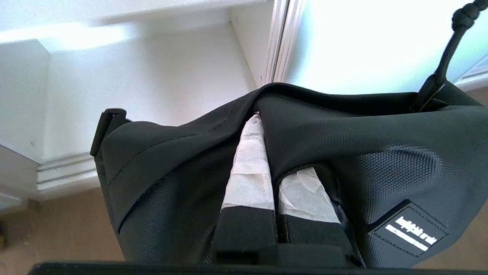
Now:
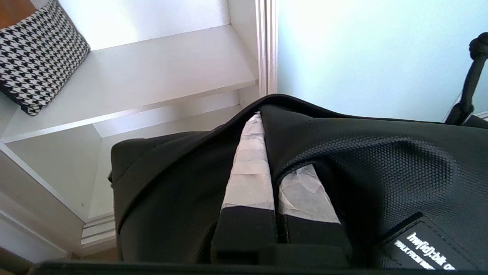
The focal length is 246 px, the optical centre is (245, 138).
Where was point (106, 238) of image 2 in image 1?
[70, 183]
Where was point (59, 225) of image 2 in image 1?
[0, 171]
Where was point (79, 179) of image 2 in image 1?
[22, 111]
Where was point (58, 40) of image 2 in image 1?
out of view
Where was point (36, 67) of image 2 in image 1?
out of view
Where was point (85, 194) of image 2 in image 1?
[34, 130]
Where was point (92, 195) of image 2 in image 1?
[45, 130]
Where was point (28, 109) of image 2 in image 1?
out of view
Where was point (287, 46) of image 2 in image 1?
out of view
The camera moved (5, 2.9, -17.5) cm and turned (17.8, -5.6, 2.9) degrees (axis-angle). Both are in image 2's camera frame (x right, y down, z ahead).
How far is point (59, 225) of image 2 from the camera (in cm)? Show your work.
Same point in image 1: (0, 171)
Lens distortion: small
Corrected for the turn = (0, 171) rotated by (-17.8, 5.6, -2.9) degrees = (27, 260)
Parallax in y = 260 - 225 = 35 px
Pixels from centre = 260 - 138 = 122 px
Depth = (focal length · move down - pixels from centre · move ahead) / parallax = (246 · 2.9 - 122 · (-17.5)) / 35 = (713.4 - (-2135)) / 35 = 2848.4 / 35 = 81.4 cm
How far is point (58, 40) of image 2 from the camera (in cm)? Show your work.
Same point in image 1: out of view, so can't triangulate
Estimated depth ≈ 79.2 cm
